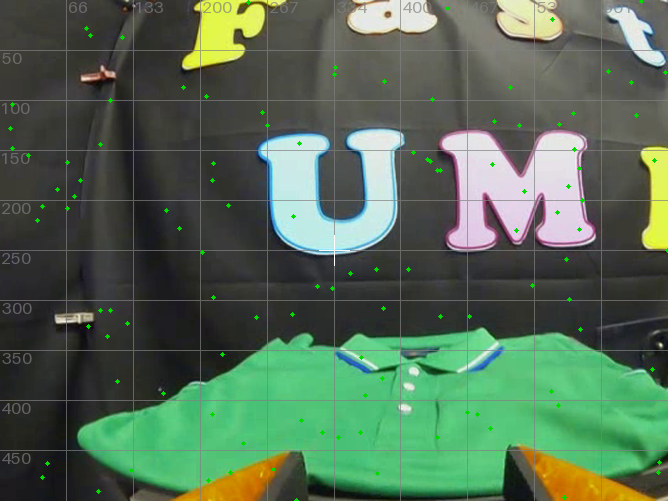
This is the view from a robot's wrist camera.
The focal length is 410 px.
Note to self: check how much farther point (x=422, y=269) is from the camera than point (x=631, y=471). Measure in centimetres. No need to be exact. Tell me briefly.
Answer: The depth of point (x=422, y=269) exceeds that of point (x=631, y=471) by 77 centimetres.
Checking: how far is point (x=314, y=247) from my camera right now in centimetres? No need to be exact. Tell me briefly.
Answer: Point (x=314, y=247) lies at roughly 90 centimetres from the camera.
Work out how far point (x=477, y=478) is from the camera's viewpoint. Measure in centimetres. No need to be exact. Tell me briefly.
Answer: From where the picture was taken, point (x=477, y=478) is about 14 centimetres away.
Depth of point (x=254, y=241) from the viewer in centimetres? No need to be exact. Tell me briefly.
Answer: From where the picture was taken, point (x=254, y=241) is about 92 centimetres away.
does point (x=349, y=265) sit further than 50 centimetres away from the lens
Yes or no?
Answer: Yes
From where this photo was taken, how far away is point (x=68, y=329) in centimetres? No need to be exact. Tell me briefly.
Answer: In this image, the depth of point (x=68, y=329) is roughly 86 centimetres.
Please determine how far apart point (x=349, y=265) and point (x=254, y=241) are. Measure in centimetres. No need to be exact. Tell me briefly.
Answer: The actual distance between point (x=349, y=265) and point (x=254, y=241) is close to 23 centimetres.
